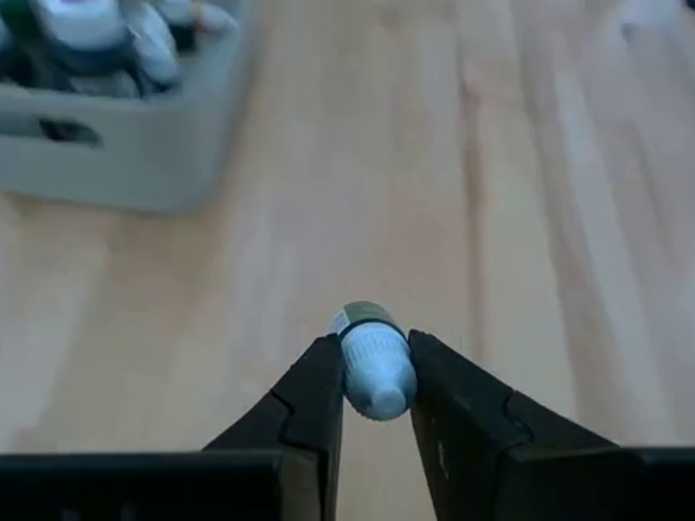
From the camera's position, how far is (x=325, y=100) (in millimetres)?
319

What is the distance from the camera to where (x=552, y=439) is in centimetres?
6.0

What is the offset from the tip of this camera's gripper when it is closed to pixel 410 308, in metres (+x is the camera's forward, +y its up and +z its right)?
(0.132, -0.005, 0.027)

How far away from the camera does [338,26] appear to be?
1.200 feet

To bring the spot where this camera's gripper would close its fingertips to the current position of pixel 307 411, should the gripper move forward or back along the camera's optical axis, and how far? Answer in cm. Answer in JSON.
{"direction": "back", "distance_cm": 4.2}

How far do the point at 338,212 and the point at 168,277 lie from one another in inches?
3.90

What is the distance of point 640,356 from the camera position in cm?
24.4

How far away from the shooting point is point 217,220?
25.5cm

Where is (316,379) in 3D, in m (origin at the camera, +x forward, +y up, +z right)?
(0.079, -0.020, -0.005)

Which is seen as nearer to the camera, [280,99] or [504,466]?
[504,466]

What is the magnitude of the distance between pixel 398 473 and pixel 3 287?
20.6cm

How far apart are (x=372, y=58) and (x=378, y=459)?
27.8 cm

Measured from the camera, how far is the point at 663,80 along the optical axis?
1.247 feet

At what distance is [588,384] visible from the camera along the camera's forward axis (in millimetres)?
232

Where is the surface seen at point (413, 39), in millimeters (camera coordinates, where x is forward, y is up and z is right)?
(368, 172, 51)

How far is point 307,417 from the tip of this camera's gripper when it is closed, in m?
0.04

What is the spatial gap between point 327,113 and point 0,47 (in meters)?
0.18

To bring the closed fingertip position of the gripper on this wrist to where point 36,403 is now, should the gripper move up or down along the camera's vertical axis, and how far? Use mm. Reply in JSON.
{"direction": "down", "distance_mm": 41}

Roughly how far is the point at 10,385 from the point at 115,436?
0.05 metres

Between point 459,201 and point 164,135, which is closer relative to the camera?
point 164,135

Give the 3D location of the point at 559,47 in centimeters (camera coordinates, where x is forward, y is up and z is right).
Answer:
(38.8, 17.4, 17.2)

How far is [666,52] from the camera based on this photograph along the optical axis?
0.40m

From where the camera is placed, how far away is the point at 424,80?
34.3 centimetres

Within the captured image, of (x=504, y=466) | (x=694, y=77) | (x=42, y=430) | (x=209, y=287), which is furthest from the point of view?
(x=694, y=77)

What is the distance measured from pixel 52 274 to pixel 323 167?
0.16 meters

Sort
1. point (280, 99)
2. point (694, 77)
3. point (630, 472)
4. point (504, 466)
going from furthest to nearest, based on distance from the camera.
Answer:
point (694, 77), point (280, 99), point (504, 466), point (630, 472)

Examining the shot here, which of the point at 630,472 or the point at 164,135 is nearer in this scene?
the point at 630,472
